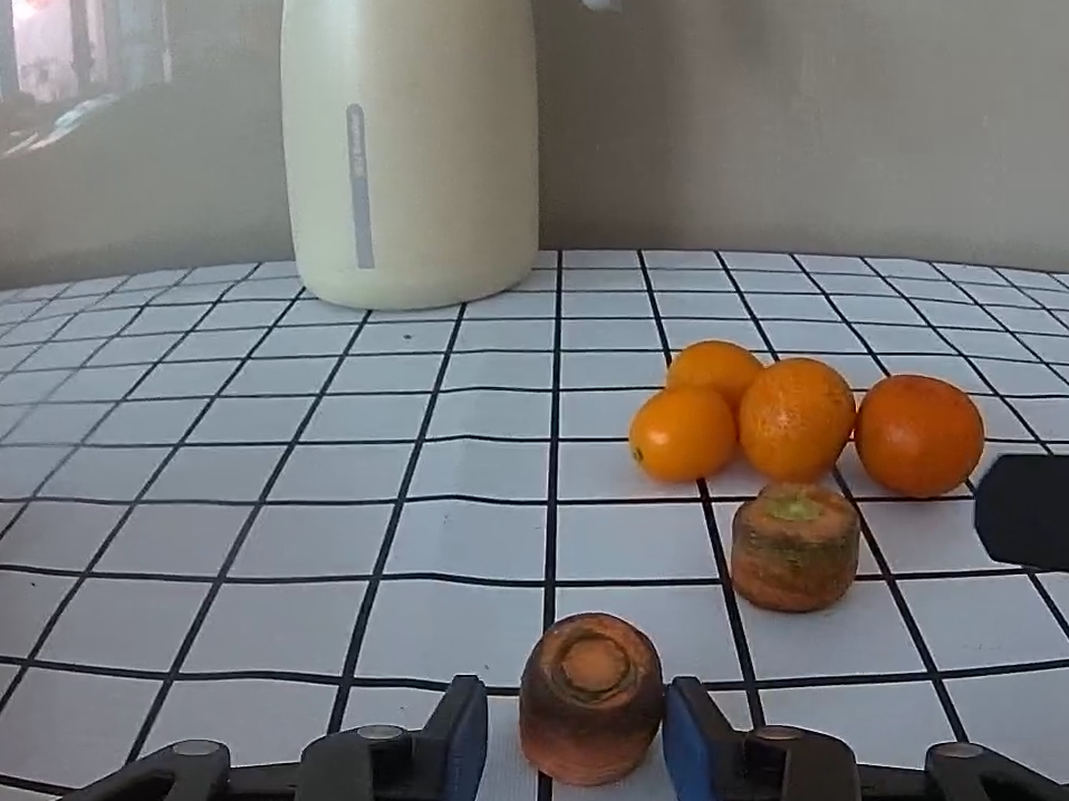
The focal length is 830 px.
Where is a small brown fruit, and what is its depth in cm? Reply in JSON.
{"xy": [591, 679], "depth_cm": 15.3}
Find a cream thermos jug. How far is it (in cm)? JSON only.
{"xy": [406, 30], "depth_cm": 32.9}
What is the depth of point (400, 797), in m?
0.095
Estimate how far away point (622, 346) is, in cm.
35.8
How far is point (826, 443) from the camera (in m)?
0.244
